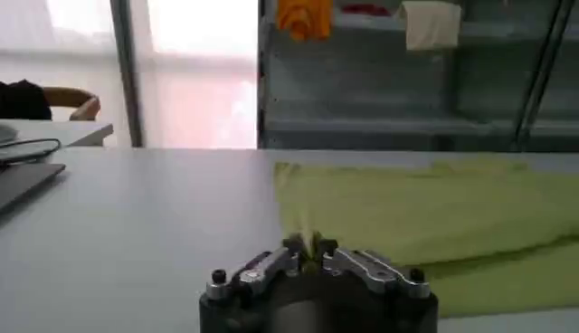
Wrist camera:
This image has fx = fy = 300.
the point at <454, 114> z-depth: 136 cm
lens-to-shirt seen at <425, 217> distance: 35 cm
depth of the point at <415, 106>: 145 cm
